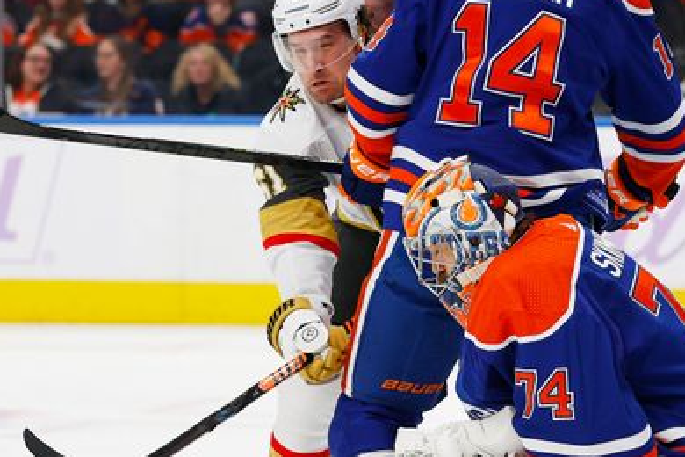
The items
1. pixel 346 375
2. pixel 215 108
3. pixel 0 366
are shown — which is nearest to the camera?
pixel 346 375

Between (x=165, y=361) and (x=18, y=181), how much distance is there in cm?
235

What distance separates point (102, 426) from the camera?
38.8ft

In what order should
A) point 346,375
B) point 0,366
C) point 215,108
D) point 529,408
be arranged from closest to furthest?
1. point 529,408
2. point 346,375
3. point 0,366
4. point 215,108

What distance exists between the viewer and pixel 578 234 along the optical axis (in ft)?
19.8

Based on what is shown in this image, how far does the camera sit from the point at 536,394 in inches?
230

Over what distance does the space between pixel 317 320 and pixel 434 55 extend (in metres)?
0.53

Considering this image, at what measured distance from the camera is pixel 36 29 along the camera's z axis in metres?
17.7

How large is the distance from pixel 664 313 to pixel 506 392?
26 centimetres

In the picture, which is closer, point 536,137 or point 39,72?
point 536,137

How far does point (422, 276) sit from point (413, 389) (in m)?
0.73

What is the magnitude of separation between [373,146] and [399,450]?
2.28 feet

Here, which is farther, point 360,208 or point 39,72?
point 39,72

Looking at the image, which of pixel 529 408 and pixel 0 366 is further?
pixel 0 366

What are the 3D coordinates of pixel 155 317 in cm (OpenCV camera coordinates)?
(-69, 33, 1699)

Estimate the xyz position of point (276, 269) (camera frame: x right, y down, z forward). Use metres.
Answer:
(-0.11, 0.07, 7.54)

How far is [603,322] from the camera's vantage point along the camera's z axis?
5.88 meters

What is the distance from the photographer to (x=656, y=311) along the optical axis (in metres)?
6.04

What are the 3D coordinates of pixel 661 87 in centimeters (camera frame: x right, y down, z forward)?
(48, -21, 693)

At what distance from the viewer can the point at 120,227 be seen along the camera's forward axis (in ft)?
55.7

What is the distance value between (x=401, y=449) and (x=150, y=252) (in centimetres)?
1057

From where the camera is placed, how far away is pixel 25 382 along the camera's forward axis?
13.6m

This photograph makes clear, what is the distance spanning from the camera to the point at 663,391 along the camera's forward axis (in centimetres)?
608
